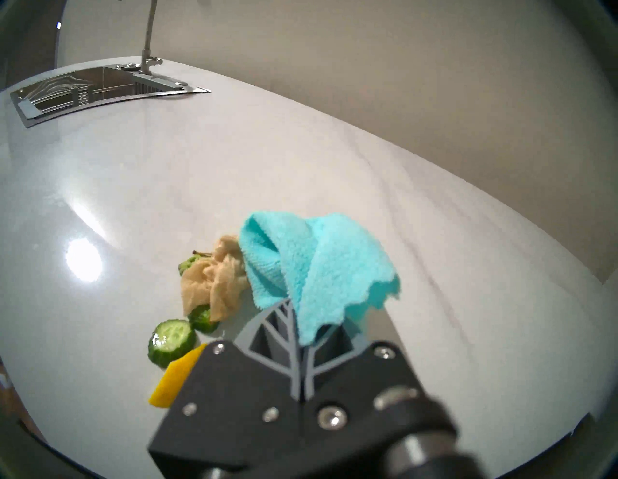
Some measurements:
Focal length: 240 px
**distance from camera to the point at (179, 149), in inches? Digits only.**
12.1

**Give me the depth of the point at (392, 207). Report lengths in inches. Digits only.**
13.9

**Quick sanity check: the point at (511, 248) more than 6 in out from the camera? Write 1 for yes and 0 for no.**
1

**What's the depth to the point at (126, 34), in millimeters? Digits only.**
992

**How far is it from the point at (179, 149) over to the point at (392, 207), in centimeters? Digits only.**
31.9

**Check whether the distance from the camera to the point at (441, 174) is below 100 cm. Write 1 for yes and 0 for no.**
1

